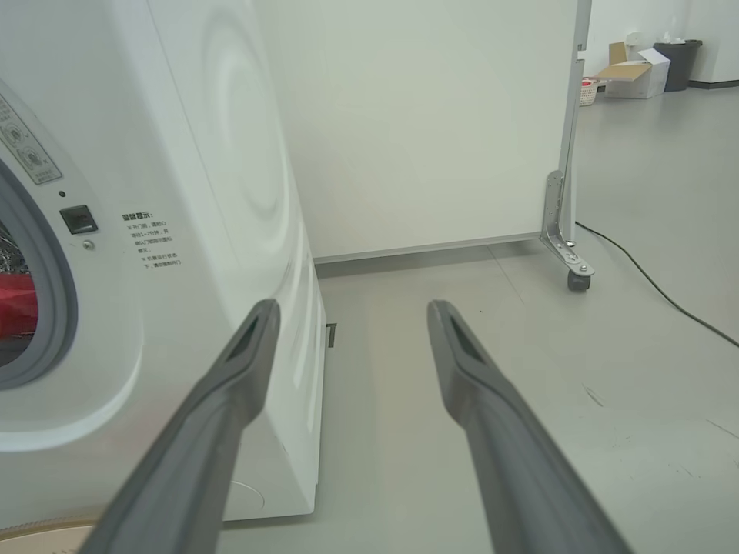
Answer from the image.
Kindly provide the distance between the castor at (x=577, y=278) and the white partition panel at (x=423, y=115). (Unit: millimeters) 477 millimeters
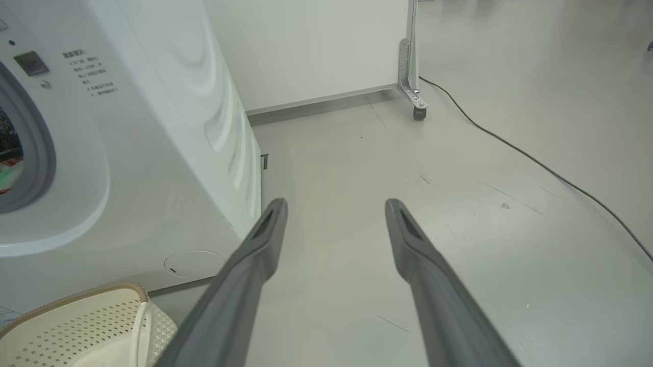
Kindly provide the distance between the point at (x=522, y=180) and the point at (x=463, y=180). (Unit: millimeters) 144 millimeters
